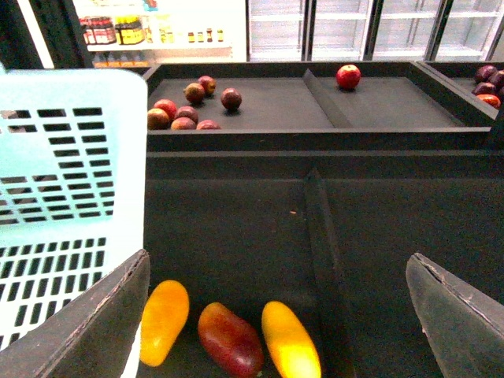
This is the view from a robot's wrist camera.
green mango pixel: Not in the image
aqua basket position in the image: column 72, row 90
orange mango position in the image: column 164, row 321
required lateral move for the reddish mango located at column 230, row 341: Left
